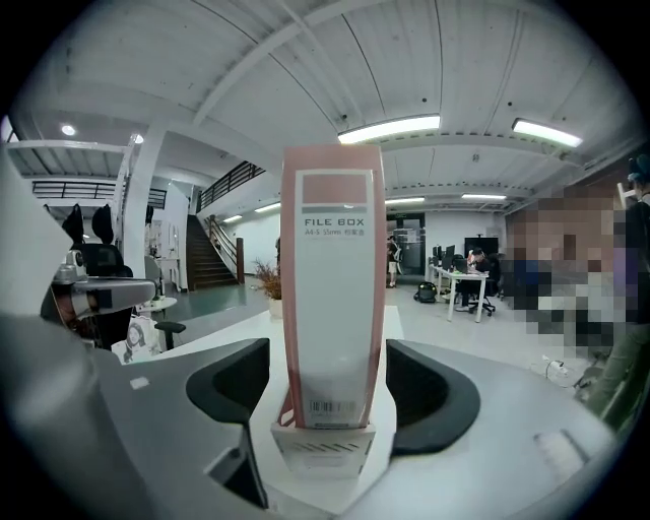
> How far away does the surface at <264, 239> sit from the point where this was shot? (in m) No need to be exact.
~4.9 meters
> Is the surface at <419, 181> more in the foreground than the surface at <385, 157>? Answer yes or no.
no
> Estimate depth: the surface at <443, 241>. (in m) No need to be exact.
~4.1 meters
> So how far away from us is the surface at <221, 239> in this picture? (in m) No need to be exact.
~4.4 meters
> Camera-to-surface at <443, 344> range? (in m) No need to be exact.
~1.4 meters
